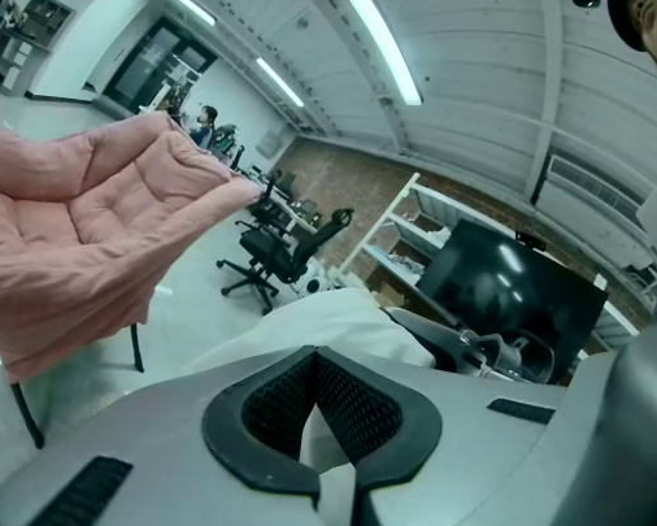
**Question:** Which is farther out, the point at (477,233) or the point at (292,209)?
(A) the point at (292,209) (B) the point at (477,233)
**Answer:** (A)

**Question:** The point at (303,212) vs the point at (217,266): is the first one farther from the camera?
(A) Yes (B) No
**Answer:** (A)

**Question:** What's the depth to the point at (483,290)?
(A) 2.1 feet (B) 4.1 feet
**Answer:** (B)

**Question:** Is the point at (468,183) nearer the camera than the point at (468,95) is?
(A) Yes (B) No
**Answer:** (B)

